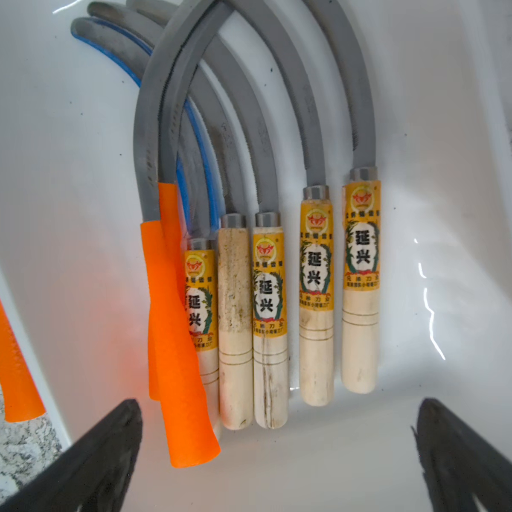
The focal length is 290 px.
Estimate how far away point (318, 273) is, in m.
0.181
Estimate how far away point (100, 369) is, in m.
0.185
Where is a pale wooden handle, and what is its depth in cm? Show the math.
Location: (234, 237)
Edges: (234, 228), (236, 429)
Apparent size = √((236 − 234)² + (429 − 228)²) = 201 px
Actual size ≈ 12.7 cm
Depth = focal length × actual size / apparent size = 290 × 12.7 / 201 = 18.3 cm
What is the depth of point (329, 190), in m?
0.192
